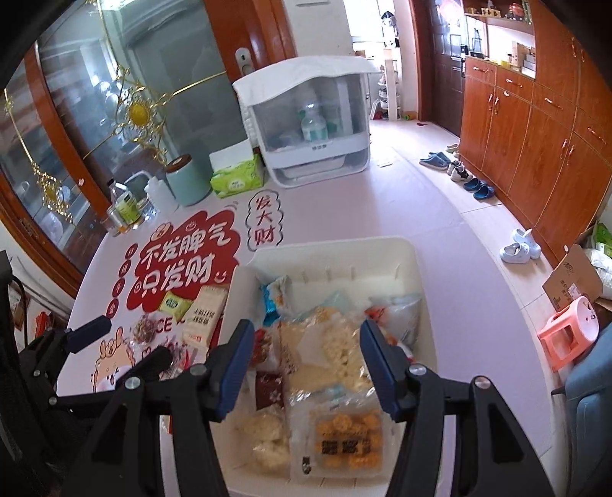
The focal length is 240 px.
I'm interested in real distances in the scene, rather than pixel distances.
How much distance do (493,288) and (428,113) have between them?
3103mm

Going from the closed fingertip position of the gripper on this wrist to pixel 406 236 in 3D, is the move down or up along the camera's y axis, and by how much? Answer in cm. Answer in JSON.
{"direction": "up", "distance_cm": 8.5}

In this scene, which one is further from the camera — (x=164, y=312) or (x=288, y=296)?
(x=164, y=312)

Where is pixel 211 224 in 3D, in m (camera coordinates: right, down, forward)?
(-0.232, -0.094, 0.533)

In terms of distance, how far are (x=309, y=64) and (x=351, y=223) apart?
0.344m

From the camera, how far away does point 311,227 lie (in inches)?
17.95

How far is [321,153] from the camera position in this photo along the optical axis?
0.466 metres

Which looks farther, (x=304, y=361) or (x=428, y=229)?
(x=428, y=229)

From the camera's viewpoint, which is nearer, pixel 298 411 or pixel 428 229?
pixel 298 411

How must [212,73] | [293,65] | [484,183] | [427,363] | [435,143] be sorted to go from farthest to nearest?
[435,143], [484,183], [212,73], [293,65], [427,363]

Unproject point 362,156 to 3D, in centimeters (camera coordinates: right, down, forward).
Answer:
(13.3, -25.5, 50.9)

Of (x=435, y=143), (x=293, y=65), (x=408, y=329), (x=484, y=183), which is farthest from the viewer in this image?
(x=435, y=143)

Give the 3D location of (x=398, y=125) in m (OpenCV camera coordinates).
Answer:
(1.112, -1.661, 2.318)

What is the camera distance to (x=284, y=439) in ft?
0.661

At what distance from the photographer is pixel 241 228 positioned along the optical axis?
1.637 ft

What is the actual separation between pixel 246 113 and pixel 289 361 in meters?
0.560

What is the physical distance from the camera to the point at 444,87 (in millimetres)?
1800

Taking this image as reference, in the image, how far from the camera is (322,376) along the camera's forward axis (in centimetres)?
24.9

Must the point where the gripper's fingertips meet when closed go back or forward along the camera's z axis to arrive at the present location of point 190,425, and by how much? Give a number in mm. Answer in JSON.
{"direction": "back", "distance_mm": 78}

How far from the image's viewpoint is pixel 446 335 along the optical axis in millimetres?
279

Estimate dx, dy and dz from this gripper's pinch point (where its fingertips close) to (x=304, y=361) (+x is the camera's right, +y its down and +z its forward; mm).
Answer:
(-4, 80, 132)

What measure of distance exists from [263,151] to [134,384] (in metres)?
0.497

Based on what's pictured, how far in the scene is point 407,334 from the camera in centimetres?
25.1

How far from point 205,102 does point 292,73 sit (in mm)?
309

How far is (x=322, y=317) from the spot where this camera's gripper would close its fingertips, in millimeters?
167

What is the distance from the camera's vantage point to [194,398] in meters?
0.063

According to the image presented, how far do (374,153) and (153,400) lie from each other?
0.688m
